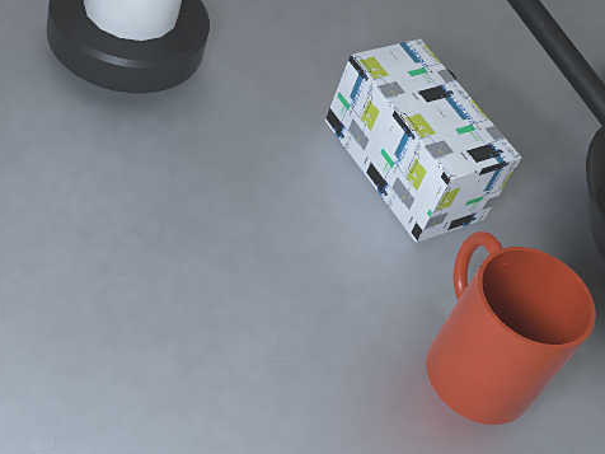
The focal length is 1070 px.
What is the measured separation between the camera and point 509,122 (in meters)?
0.937

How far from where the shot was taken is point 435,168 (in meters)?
0.775

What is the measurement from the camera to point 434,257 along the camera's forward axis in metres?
0.814

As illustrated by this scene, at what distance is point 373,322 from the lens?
29.89 inches

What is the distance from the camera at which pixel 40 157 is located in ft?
2.545

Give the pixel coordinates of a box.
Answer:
(420, 139)

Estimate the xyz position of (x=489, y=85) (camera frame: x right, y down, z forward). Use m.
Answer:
(0.166, -0.125, 0.963)

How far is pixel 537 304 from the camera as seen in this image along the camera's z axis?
739 millimetres

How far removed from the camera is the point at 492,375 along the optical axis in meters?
0.690

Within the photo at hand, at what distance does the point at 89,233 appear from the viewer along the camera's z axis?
743 mm

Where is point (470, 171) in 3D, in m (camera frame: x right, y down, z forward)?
(0.120, -0.040, 0.774)

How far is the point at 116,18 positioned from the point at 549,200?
37.7 cm
